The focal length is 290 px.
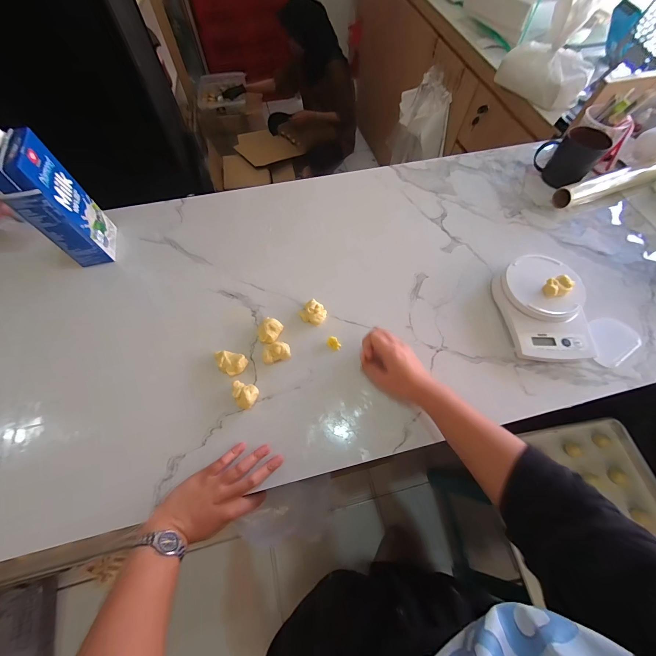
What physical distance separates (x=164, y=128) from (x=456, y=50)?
3.556 feet

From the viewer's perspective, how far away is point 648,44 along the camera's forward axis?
0.717 meters

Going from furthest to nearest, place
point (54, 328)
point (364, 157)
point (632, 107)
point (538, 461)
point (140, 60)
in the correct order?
point (364, 157)
point (140, 60)
point (632, 107)
point (54, 328)
point (538, 461)

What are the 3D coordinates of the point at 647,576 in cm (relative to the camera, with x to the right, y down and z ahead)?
(22.3, 17.4, 20.3)

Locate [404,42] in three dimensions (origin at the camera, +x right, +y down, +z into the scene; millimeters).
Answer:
(354, -1314, 1338)

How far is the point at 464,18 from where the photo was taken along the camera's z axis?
3.280 ft

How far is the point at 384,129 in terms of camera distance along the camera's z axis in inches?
70.03

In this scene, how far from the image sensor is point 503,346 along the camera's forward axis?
488 millimetres

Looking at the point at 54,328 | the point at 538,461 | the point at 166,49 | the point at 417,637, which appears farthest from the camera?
the point at 166,49

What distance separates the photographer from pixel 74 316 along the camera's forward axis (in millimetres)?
547

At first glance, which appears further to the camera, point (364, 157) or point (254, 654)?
point (364, 157)

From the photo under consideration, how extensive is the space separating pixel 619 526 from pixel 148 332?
771 mm

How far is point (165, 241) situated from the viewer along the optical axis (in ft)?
1.877

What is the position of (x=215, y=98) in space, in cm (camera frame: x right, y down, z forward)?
(-64.3, -131.3, 166.1)

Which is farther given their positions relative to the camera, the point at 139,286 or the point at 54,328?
the point at 139,286

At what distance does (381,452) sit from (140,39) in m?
1.497

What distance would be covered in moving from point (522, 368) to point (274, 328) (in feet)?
1.330

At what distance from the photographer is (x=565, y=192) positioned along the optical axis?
1.967ft

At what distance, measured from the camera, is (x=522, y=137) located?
86.5 cm

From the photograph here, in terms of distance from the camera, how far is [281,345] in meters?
0.459

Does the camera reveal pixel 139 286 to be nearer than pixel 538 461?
No

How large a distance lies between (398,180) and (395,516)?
42.85 inches

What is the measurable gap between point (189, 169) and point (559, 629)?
5.290 ft
